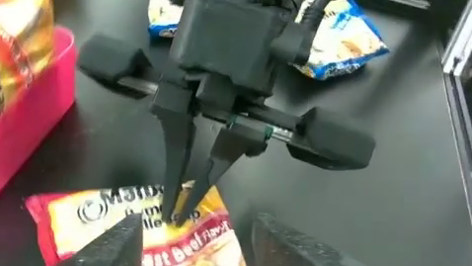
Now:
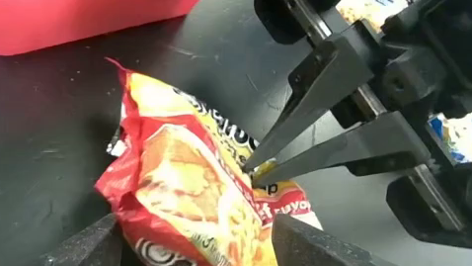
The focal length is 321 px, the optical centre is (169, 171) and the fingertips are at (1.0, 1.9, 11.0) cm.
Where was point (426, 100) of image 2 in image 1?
[242, 98]
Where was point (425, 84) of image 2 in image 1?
[227, 95]
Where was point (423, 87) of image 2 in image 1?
[227, 98]
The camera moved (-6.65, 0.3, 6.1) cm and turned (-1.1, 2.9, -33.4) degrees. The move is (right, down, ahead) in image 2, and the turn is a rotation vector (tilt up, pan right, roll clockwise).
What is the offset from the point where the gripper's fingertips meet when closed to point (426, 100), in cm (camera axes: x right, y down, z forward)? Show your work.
In image 1: (242, 98)
Lens distortion: small
Without the rotation = (242, 98) rotated by (1.1, -2.9, 33.4) degrees = (256, 140)
Parallax in x = 256 - 426 = -170 px
Pixels from centre = 256 - 169 = 87 px
Depth = (focal length * move right - pixels from centre * move ahead) / parallax = (321 * (-6.65) - 87 * 6.1) / (-170) = (-2134.65 - 530.7) / (-170) = -2665.35 / (-170) = 15.7 cm
Right of the camera = (x - centre x) * depth / focal length = (426 - 169) * 15.7 / 321 = 12.6 cm
Down from the camera = (y - centre y) * depth / focal length = (100 - 171) * 15.7 / 321 = -3.5 cm
Offset = (right, down, depth) - fingertips = (12.6, -3.5, 15.7) - (1.0, 1.9, 11.0) = (11.6, -5.4, 4.7) cm
Would the fingertips close on that exact spot? no
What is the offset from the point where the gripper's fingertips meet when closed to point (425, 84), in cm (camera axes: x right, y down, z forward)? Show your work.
In image 1: (227, 95)
Lens distortion: small
Without the rotation = (227, 95) rotated by (1.1, -2.9, 33.4) degrees = (245, 129)
Parallax in x = 245 - 425 = -180 px
Pixels from centre = 245 - 169 = 76 px
Depth = (focal length * move right - pixels from centre * move ahead) / parallax = (321 * (-6.65) - 76 * 6.1) / (-180) = (-2134.65 - 463.6) / (-180) = -2598.25 / (-180) = 14.4 cm
Right of the camera = (x - centre x) * depth / focal length = (425 - 169) * 14.4 / 321 = 11.5 cm
Down from the camera = (y - centre y) * depth / focal length = (84 - 171) * 14.4 / 321 = -3.9 cm
Offset = (right, down, depth) - fingertips = (11.5, -3.9, 14.4) - (1.0, 1.9, 11.0) = (10.5, -5.8, 3.4) cm
Would the fingertips close on that exact spot? no
